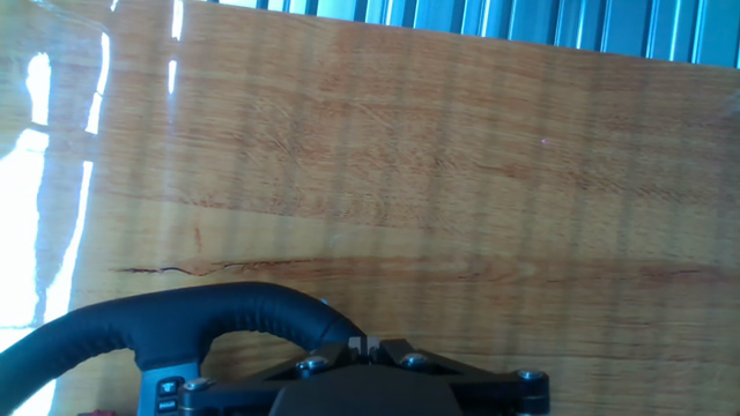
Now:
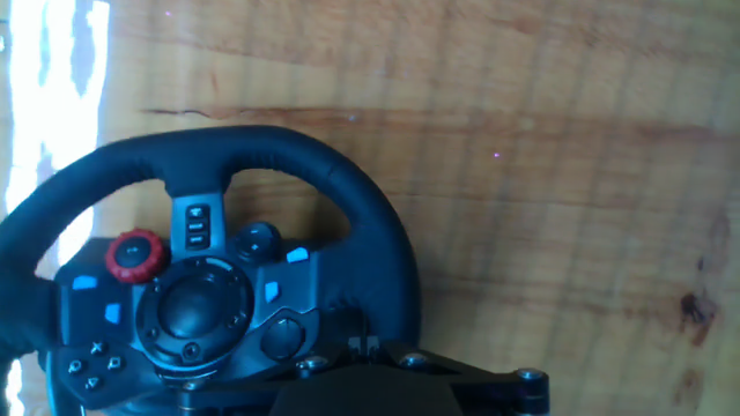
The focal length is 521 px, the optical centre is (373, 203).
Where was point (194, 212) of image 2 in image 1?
[166, 387]
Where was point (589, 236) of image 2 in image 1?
[611, 391]
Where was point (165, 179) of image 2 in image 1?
[136, 348]
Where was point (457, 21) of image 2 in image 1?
[447, 169]
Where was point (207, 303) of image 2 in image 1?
out of view
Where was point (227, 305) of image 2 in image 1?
out of view
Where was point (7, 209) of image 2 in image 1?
out of view
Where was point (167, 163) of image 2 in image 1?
[139, 329]
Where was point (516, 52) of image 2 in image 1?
[509, 197]
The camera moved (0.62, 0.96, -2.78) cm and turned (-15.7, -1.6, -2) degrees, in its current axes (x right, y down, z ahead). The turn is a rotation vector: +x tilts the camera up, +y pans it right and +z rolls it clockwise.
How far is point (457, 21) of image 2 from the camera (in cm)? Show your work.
Match in image 1: (447, 169)
Lens distortion: small
Corrected for the turn = (447, 169) rotated by (15.7, 1.6, 2) degrees = (471, 22)
Parallax in x = 471 − 457 = 14 px
Pixels from centre = 471 − 373 = 98 px
Depth = (focal length × move right − pixels from centre × move ahead) ÷ parallax = (521 × 0.62 − 98 × (-2.78)) ÷ 14 = (323.02 − (-272.44)) ÷ 14 = 595.46 ÷ 14 = 42.5 cm
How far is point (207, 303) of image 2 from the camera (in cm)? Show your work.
Match in image 1: out of view, so can't triangulate
Depth ≈ 32.3 cm
